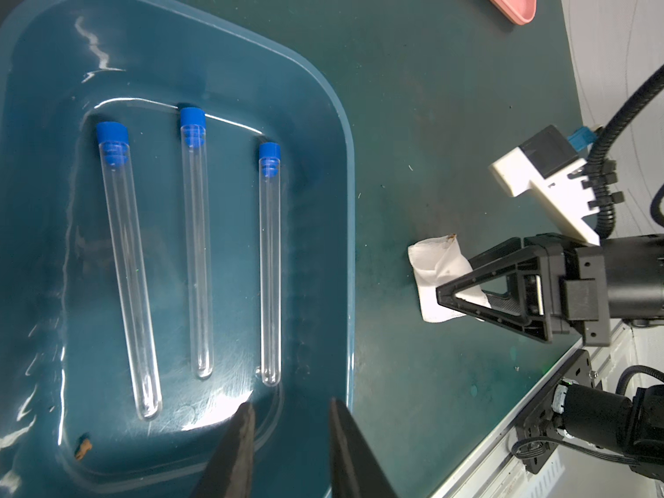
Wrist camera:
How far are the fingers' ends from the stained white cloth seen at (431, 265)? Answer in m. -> 0.225 m.
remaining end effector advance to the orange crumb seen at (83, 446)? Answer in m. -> 0.036 m.
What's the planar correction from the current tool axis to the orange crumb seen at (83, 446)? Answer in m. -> 0.112 m left; 0.069 m down.
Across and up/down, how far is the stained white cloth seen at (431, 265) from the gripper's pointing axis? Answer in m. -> 0.130 m right; 0.043 m down.
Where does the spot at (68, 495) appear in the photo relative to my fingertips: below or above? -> Below.
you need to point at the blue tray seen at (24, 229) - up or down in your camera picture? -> Up.
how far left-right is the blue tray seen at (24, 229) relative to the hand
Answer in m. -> 0.114 m left.
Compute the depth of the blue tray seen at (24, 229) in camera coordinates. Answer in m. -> 0.125 m.
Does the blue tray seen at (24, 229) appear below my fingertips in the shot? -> No.
